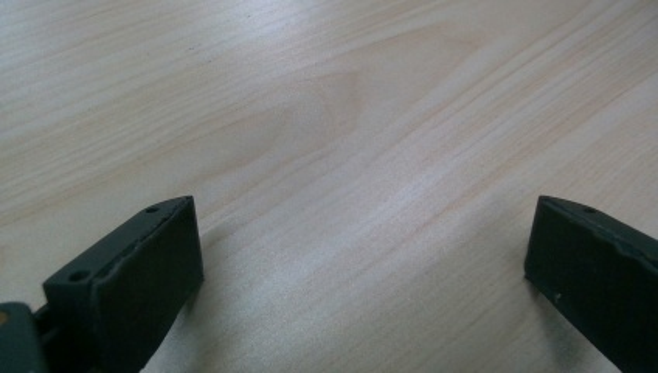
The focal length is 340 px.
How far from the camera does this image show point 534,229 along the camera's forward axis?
0.268 feet

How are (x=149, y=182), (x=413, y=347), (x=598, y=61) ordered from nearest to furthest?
(x=413, y=347)
(x=149, y=182)
(x=598, y=61)

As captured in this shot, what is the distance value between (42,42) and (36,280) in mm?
106

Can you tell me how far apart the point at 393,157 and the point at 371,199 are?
18 mm

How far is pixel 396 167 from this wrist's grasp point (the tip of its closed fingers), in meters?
0.020

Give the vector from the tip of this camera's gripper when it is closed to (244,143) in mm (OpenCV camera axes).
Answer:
(-40, -23, 7)

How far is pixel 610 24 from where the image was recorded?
0.482 feet

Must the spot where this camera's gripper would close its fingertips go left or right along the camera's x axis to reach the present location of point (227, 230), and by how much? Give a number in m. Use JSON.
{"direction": "left", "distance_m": 0.042}

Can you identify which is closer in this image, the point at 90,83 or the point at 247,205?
the point at 247,205

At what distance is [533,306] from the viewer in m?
0.095

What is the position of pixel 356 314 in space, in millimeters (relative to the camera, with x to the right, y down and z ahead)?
(8, 36, 94)

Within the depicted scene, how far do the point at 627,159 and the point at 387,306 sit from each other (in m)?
0.100

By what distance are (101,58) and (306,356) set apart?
142 mm

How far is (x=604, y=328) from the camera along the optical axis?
0.065m

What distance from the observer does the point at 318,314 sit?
9.5 cm

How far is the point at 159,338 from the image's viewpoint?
6.9cm

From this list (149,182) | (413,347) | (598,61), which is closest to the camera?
(413,347)

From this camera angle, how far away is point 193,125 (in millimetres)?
124

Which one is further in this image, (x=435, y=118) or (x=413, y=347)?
(x=435, y=118)

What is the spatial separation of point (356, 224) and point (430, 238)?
0.077ft

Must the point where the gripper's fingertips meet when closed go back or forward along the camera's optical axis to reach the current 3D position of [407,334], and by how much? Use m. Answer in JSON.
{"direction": "back", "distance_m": 0.021}

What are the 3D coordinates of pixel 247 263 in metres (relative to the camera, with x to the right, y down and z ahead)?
(-0.025, 0.023, 0.101)

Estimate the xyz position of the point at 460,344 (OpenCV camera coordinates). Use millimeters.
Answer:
(36, 43, 91)

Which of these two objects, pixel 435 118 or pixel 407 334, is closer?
pixel 407 334

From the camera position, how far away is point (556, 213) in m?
0.074

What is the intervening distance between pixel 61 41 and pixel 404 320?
0.176 meters

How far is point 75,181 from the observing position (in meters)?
0.114
